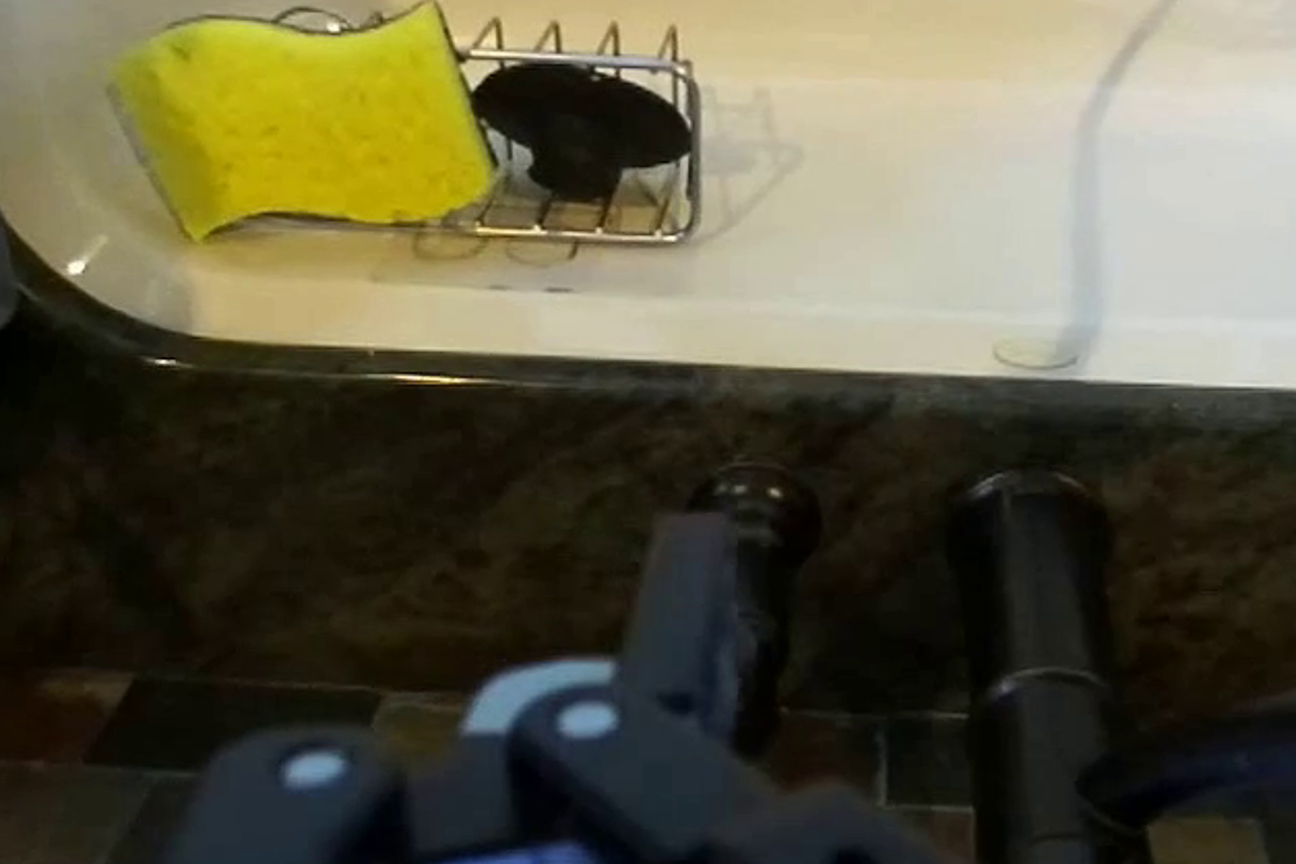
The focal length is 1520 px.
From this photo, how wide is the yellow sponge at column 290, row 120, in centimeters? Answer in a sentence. The width across the yellow sponge at column 290, row 120 works out to 6.6 centimeters.
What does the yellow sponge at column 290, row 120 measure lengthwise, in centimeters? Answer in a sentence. The estimate for the length of the yellow sponge at column 290, row 120 is 12.0 centimeters.
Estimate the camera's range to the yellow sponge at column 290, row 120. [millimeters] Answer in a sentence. Looking through the camera, the yellow sponge at column 290, row 120 is about 537 millimeters away.
